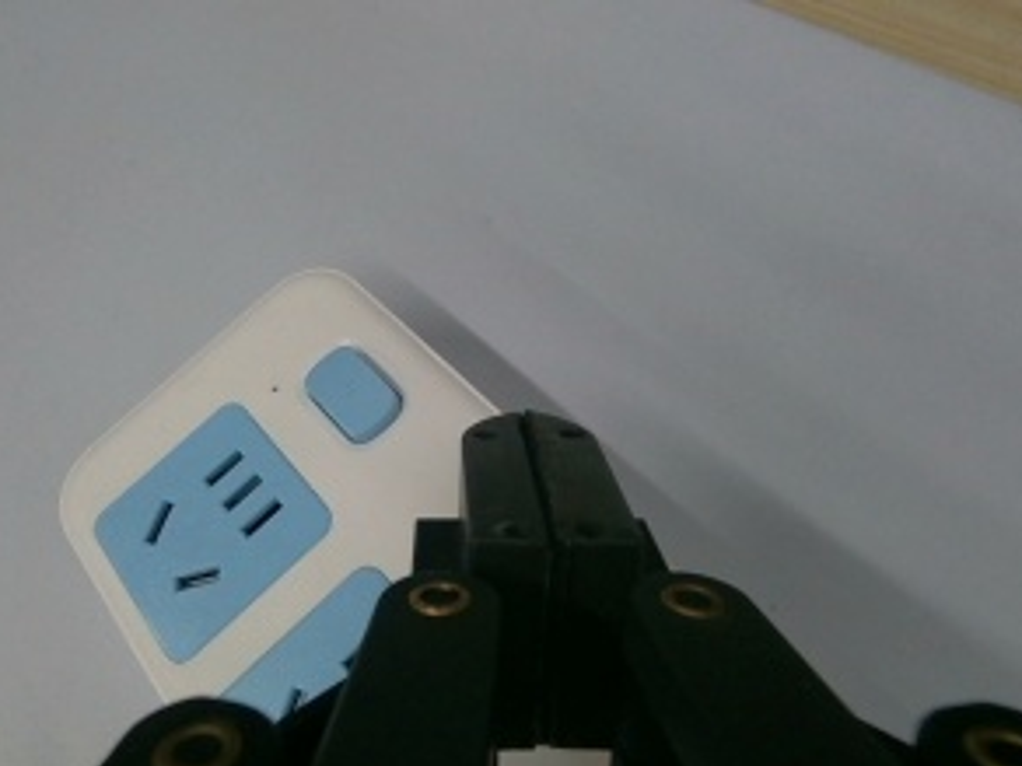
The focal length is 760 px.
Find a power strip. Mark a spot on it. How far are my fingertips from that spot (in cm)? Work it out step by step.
Where the fingertips would meet: at (503, 463), depth: about 11.2 cm
Power strip: at (246, 498), depth: about 12.8 cm
Ahead = object depth - fingertip depth = 12.8 - 11.2 = 1.6 cm
Right of the fingertips: about -4.2 cm
Down from the fingertips: about 0.7 cm
Total distance = sqrt(ahead^2 + right^2 + down^2) = sqrt(1.6^2 + (-4.2)^2 + 0.7^2) = 4.5 cm
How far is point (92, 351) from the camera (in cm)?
19.3
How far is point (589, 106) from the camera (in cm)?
18.3
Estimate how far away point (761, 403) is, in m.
0.14
